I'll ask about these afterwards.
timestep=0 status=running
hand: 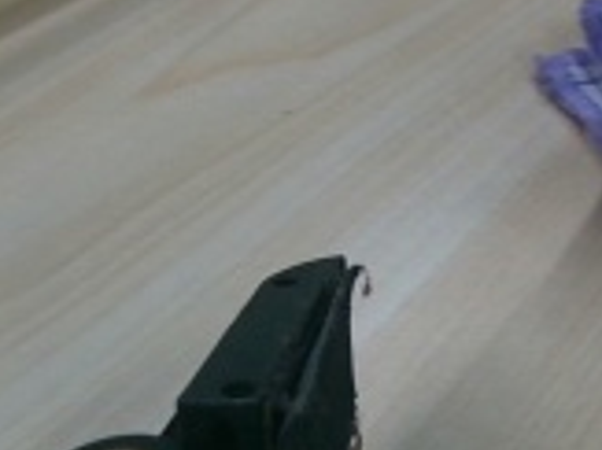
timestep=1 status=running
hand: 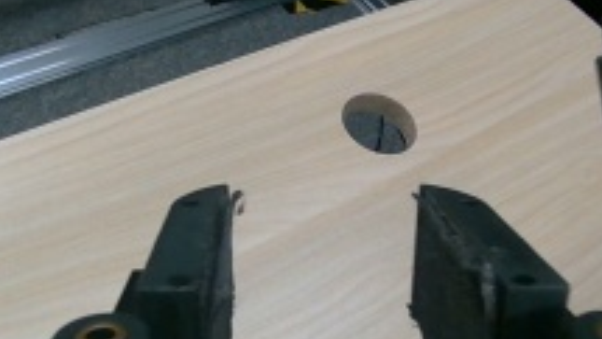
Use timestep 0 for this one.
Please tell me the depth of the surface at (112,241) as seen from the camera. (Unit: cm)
It's roughly 15.1 centimeters from the lens.

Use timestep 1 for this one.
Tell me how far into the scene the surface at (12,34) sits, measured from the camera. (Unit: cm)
Depth: 118.5 centimeters.

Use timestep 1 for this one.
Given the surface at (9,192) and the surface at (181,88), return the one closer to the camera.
The nearer one is the surface at (9,192).

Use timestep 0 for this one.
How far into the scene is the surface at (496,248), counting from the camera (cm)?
It's roughly 14.9 centimeters from the lens.

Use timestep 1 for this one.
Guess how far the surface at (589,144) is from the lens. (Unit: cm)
That's 42.5 centimeters.

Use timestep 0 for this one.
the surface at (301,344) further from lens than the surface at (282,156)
No.

